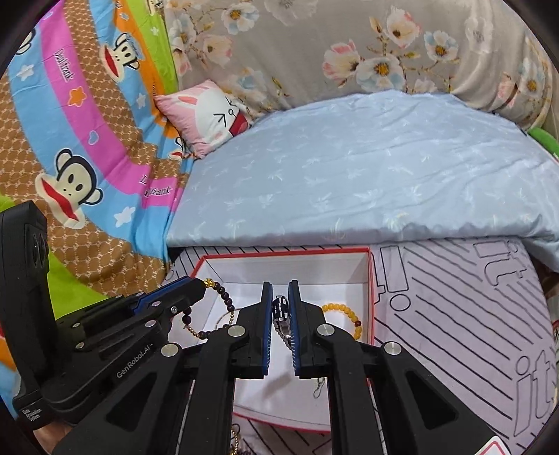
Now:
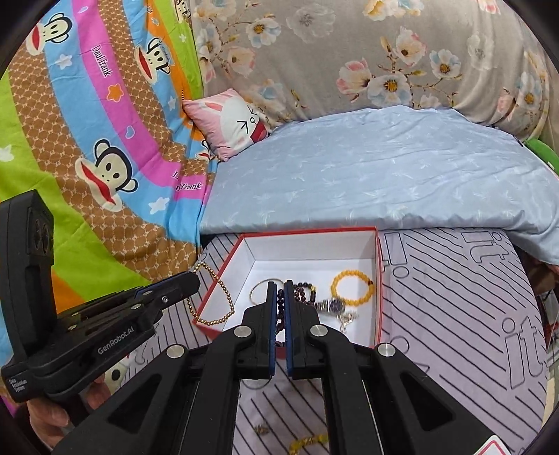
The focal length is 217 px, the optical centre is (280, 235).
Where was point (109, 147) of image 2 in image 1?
[71, 157]
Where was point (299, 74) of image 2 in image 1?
[280, 60]
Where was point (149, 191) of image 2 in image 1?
[114, 201]
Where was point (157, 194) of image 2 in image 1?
[124, 203]
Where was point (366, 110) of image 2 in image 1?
[355, 96]
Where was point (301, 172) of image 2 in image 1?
[280, 169]
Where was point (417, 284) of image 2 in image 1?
[420, 319]
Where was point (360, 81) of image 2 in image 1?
[347, 65]
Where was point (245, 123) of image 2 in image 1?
[222, 115]
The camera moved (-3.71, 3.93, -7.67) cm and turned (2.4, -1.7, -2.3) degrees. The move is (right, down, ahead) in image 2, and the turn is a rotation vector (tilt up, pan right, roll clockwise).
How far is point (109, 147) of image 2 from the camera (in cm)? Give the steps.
Match in image 1: (71, 157)
Lens distortion: too large to triangulate
Estimated depth ≈ 42.8 cm
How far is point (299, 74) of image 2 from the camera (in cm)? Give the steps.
Match in image 1: (280, 60)
Lens distortion: too large to triangulate
Estimated depth ≈ 82.4 cm
